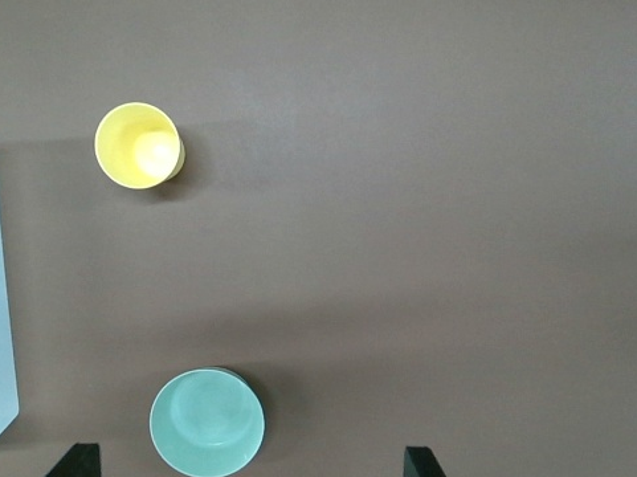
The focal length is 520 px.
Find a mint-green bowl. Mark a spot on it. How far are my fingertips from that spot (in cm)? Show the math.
Where the fingertips would meet: pixel (255, 454), depth ~ 16.4 cm
Mint-green bowl: pixel (208, 425), depth ~ 57.9 cm
Ahead = object depth - fingertip depth = 57.9 - 16.4 = 41.5 cm
Right of the fingertips ~ -7.9 cm
Down from the fingertips ~ 12.5 cm
Straight-line distance = sqrt(ahead**2 + right**2 + down**2) = sqrt(41.5**2 + (-7.9)**2 + 12.5**2) = 44.1 cm
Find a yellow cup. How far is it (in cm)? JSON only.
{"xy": [141, 154], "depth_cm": 53.9}
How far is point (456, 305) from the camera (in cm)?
56.5
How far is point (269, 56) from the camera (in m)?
0.53
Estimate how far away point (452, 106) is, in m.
0.54
